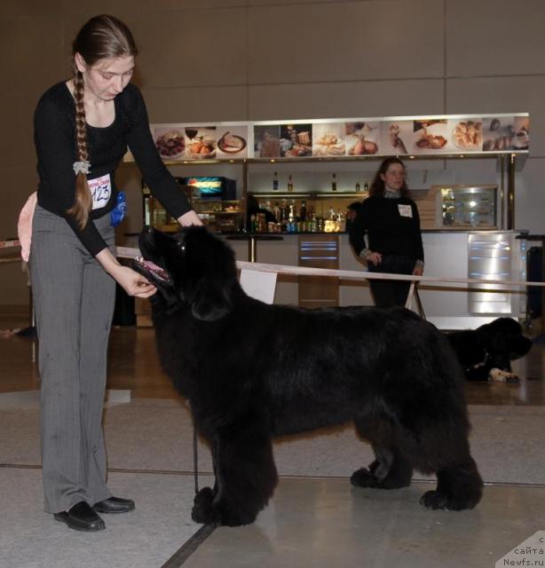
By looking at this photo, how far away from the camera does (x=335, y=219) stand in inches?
528

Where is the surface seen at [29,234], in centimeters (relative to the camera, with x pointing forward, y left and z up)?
(293, 91, 19)

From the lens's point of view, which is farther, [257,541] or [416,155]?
[416,155]

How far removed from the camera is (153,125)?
12875 millimetres

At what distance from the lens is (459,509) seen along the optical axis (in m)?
3.03

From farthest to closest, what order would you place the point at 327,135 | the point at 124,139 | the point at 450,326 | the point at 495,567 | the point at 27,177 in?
the point at 27,177, the point at 327,135, the point at 450,326, the point at 124,139, the point at 495,567

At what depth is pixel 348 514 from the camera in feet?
9.96

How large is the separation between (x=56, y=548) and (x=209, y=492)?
612 millimetres

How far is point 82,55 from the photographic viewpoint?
107 inches

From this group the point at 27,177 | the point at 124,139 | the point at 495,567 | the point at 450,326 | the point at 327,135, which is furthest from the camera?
the point at 27,177

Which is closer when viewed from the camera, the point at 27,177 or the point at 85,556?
the point at 85,556

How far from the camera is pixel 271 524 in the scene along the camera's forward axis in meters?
2.91

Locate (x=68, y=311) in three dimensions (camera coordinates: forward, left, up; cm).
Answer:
(287, 75, -10)

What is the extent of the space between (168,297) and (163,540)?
2.81 feet

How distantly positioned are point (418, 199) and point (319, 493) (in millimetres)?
10543

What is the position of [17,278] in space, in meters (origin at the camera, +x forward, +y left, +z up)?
(15.02, 4.92, 0.11)

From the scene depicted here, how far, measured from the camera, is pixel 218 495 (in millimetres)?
2885

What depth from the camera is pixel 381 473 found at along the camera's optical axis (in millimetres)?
3367

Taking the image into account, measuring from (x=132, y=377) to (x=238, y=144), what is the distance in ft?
21.4

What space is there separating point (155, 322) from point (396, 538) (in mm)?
1167

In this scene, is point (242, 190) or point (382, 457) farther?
point (242, 190)

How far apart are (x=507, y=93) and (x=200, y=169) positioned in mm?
5555

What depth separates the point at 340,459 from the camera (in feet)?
13.0
